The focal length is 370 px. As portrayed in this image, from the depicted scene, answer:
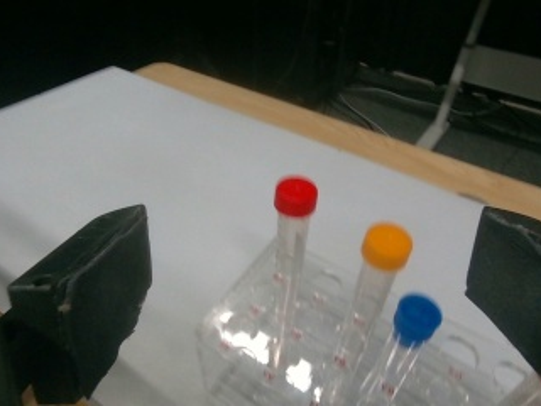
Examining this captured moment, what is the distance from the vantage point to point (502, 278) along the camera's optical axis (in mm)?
78

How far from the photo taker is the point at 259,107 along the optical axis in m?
0.54

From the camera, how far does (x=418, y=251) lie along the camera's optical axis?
0.32 metres

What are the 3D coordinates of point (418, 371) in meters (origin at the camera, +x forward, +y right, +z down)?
(0.170, 0.069, 0.078)

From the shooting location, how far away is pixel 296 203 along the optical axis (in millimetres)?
173

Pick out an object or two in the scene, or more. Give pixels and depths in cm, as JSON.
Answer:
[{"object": "tubes", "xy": [386, 246], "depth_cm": 16.0}]

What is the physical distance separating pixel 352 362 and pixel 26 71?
3.611 feet

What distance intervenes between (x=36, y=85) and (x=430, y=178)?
1.02m

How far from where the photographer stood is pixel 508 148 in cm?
161.7

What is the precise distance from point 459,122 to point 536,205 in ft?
5.06

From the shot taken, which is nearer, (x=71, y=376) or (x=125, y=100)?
(x=71, y=376)

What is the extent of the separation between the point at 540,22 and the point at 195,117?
5.479ft

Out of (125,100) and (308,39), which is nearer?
(125,100)

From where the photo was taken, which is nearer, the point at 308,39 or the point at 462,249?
the point at 462,249

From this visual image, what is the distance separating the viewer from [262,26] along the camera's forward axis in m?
1.48

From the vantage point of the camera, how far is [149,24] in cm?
134.1

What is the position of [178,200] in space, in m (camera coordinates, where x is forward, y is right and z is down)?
(0.358, -0.089, -0.002)

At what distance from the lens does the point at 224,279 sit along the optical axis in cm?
29.0
